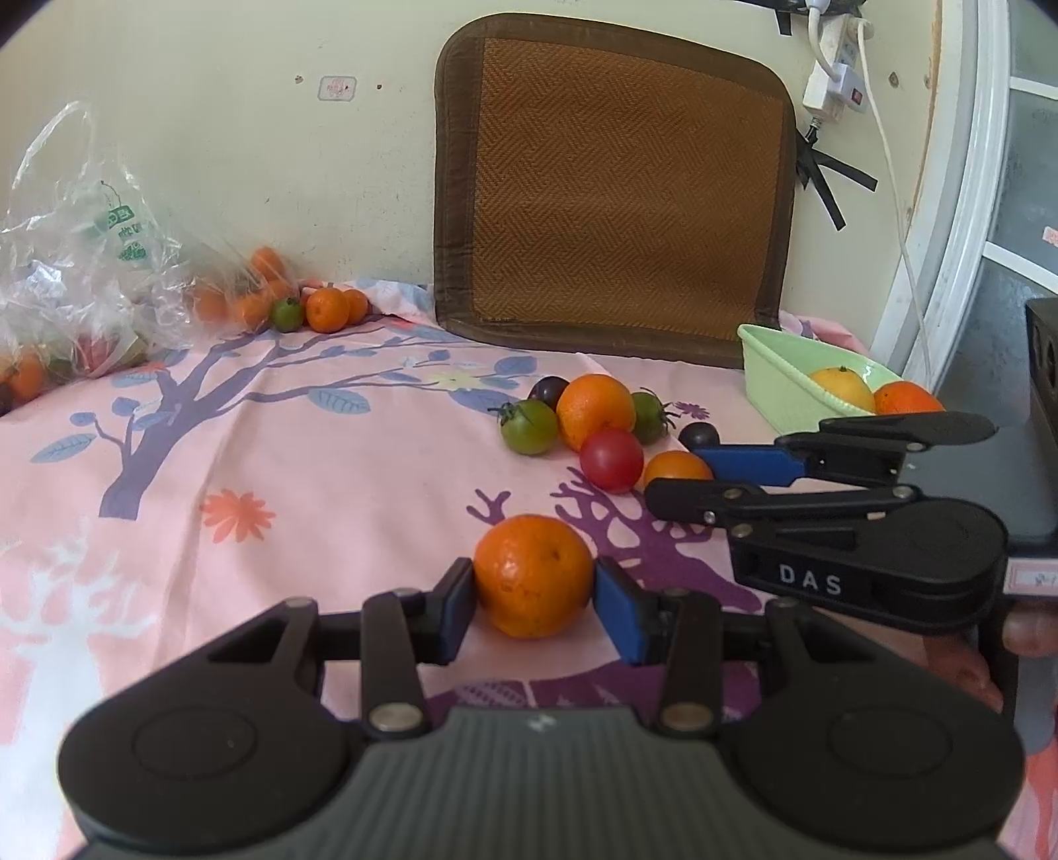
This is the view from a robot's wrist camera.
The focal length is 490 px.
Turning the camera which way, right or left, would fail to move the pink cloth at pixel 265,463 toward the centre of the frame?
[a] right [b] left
[a]
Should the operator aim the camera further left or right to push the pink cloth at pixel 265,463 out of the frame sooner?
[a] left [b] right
[b]
